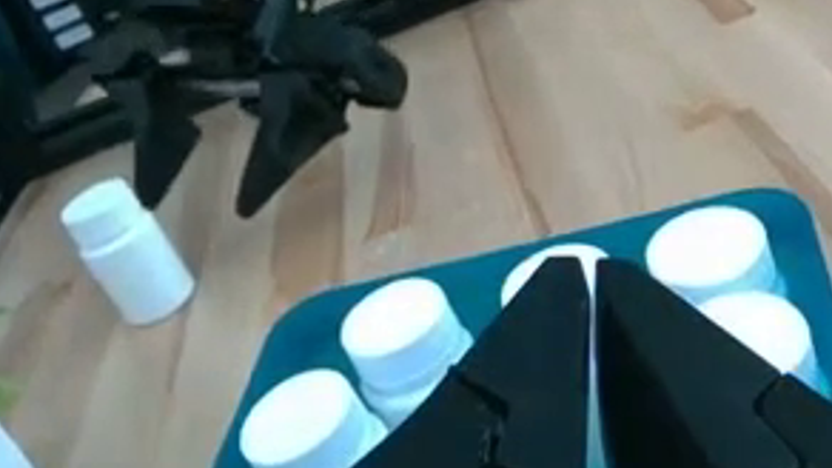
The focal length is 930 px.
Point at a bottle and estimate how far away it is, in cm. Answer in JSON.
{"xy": [129, 255], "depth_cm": 46.8}
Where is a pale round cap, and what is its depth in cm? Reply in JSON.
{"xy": [400, 326], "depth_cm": 28.9}
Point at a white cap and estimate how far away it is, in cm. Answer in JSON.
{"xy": [312, 429], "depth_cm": 26.3}
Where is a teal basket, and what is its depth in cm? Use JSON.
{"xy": [306, 335], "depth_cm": 32.2}
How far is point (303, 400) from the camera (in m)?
0.275
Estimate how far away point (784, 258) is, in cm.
27.3
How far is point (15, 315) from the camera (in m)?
0.546
